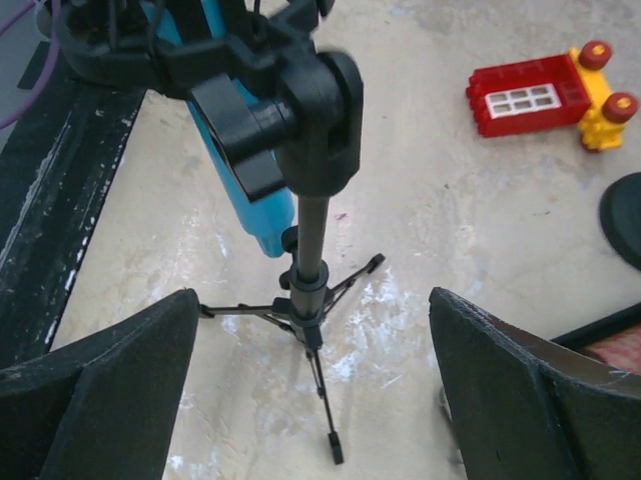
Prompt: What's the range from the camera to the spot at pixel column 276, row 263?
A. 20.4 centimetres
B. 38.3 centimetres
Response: B

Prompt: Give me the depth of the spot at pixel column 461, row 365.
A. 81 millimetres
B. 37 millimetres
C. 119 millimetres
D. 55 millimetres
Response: C

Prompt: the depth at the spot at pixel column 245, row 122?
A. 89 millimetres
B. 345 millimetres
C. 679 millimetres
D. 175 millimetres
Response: A

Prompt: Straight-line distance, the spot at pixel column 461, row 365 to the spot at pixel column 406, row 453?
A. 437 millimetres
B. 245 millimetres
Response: B

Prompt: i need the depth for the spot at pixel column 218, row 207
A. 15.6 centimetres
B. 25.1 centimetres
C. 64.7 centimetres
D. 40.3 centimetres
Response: D

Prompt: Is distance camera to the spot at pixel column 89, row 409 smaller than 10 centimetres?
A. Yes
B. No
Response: A

